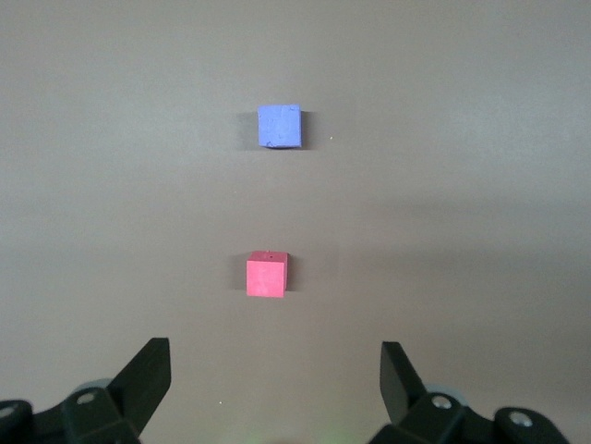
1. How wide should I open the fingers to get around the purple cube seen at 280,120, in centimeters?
Roughly 6.2 centimeters.
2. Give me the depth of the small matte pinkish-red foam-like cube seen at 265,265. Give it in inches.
I'd estimate 22.4 inches.
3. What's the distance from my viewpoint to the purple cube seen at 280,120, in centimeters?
That's 53.1 centimeters.
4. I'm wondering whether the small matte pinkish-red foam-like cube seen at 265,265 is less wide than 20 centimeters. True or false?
True.
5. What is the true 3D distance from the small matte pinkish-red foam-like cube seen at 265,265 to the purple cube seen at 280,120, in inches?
My estimate is 8.8 inches.
